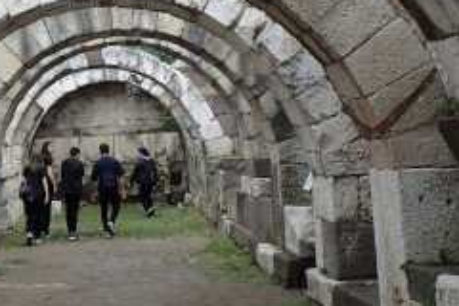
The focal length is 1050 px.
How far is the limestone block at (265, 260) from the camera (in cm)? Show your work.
Edges: (268, 243), (268, 276)
True size ≈ 34.1 cm
Size in the image = 276 - 243 = 33 px
Depth = focal length × true size / size in the image = 1050 × 34.1 / 33 = 1085.0 cm
